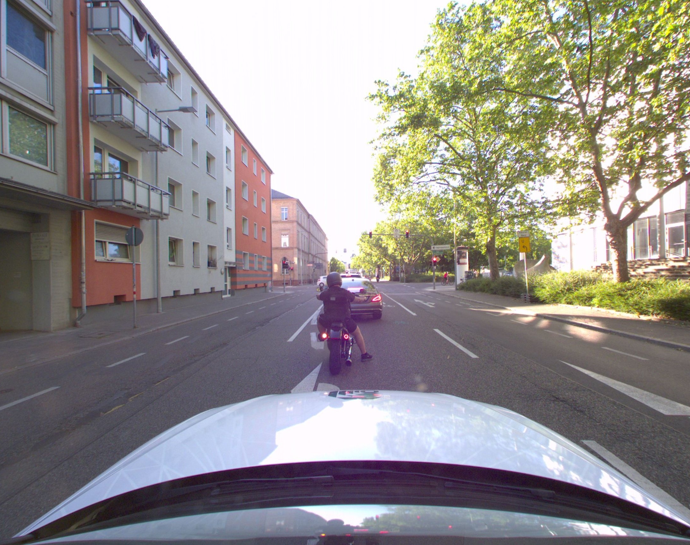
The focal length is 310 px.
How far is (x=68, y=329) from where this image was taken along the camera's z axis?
9328 mm

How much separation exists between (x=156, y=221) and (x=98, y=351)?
7826mm

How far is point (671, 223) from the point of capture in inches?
825

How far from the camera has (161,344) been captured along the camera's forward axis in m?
7.58

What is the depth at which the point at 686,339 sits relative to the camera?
260 inches

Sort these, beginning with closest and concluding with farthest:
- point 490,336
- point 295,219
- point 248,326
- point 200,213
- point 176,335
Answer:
point 490,336 < point 176,335 < point 248,326 < point 200,213 < point 295,219

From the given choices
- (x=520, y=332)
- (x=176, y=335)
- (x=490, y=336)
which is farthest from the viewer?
(x=176, y=335)

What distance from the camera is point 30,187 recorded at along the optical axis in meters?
7.62

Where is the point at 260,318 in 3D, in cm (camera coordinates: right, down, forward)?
(-319, 173, 1173)

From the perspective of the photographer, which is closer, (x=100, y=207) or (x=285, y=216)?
(x=100, y=207)

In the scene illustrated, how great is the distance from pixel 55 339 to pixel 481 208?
64.5 feet

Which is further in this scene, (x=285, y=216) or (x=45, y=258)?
(x=285, y=216)

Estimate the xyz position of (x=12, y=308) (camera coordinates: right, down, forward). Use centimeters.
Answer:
(-982, 105, 925)

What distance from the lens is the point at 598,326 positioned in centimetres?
849

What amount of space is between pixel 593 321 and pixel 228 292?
66.7 ft

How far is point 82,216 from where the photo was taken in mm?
9734

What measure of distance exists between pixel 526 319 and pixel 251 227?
2161cm

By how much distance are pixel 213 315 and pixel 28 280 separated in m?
5.71

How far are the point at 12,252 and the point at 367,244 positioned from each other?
70.5m

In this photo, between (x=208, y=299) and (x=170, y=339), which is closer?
(x=170, y=339)

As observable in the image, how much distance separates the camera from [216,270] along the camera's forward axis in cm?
1922

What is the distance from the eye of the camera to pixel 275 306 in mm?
16553

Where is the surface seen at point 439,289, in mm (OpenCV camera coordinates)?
(9148, 1627, 29452)
